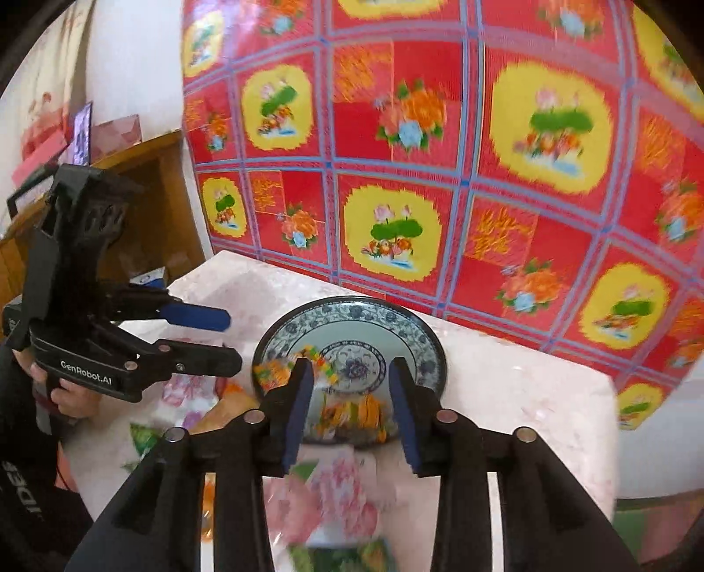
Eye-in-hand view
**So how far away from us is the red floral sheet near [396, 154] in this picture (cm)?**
23.4 cm

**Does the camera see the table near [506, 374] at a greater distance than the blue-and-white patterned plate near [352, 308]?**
no

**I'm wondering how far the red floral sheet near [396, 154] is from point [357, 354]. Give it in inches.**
7.8 in

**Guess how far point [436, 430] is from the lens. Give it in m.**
0.073 m

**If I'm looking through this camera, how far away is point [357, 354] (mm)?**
258 mm

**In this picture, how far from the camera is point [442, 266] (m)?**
0.280 m

